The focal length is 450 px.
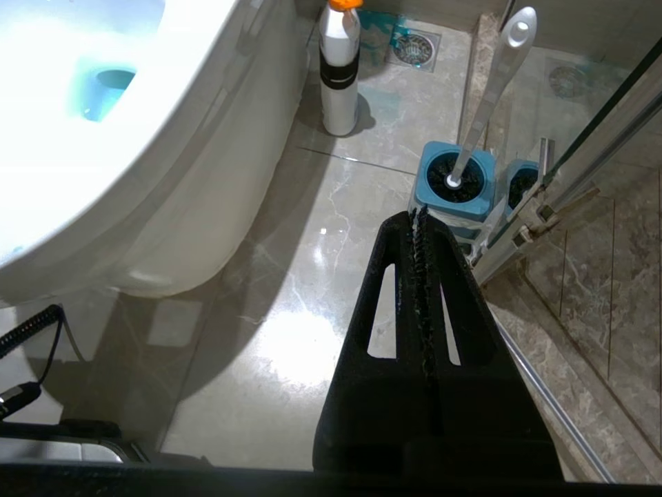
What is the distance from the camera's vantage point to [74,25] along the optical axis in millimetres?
547

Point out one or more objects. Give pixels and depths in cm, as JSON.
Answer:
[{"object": "white cleaner bottle", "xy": [339, 68], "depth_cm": 65.5}, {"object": "holder", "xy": [456, 182], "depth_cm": 58.7}, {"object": "floor drain", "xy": [414, 47], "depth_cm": 89.3}]

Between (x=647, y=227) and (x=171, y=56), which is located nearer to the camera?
(x=171, y=56)

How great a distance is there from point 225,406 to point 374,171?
0.453 metres

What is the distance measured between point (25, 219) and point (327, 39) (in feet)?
1.474

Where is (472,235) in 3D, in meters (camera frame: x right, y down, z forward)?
(0.201, -0.018, 0.618)

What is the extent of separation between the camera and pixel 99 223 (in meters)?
0.343

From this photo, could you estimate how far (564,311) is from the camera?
660mm

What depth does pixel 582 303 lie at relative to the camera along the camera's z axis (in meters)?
0.667

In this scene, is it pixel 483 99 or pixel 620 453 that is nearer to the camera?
pixel 483 99

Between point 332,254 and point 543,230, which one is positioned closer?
point 543,230

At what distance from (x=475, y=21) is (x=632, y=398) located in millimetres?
747

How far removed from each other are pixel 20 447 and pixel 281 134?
551mm

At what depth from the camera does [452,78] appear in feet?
2.848

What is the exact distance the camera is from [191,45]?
0.375 metres

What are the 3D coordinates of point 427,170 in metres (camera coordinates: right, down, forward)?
(0.131, -0.105, 0.594)

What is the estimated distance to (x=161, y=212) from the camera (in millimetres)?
434

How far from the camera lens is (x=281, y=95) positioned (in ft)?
2.374
